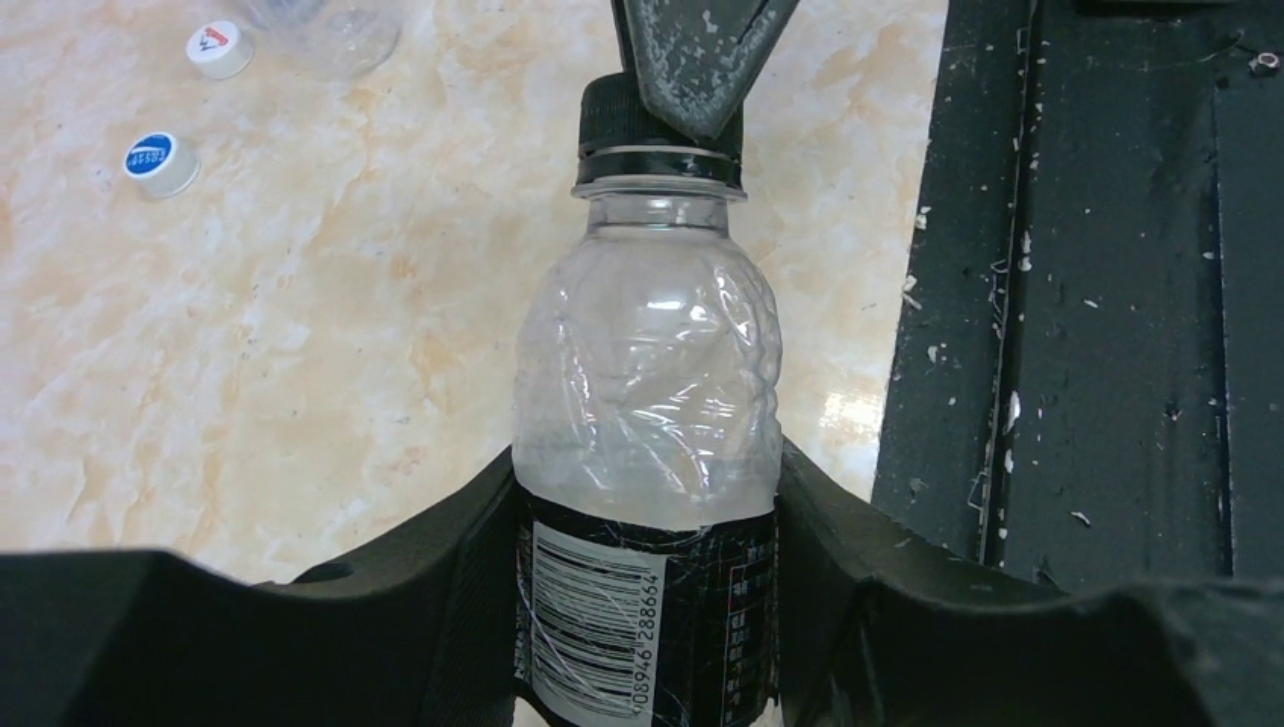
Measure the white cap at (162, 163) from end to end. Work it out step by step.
Physical size: about 2.9 cm
Edge pixels: (141, 186), (181, 143)
Apparent size = sqrt((181 - 141)^2 + (186 - 143)^2) = 59 px
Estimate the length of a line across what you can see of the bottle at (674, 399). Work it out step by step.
Physical size: about 4.4 cm
Edge pixels: (515, 399), (776, 399)
Apparent size = 776 - 515 = 261 px
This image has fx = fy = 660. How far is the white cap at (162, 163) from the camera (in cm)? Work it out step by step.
Distance = focal length * physical size / apparent size = 660 * 2.9 / 59 = 32.4 cm
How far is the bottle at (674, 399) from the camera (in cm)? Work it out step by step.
Distance = focal length * physical size / apparent size = 660 * 4.4 / 261 = 11.1 cm
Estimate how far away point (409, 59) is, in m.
0.340
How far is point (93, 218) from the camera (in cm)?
33.2
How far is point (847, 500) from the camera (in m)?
0.105
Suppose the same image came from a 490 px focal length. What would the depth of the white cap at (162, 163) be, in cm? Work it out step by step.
Distance = focal length * physical size / apparent size = 490 * 2.9 / 59 = 24.1 cm
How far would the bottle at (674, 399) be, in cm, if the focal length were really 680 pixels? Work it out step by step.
Distance = focal length * physical size / apparent size = 680 * 4.4 / 261 = 11.5 cm
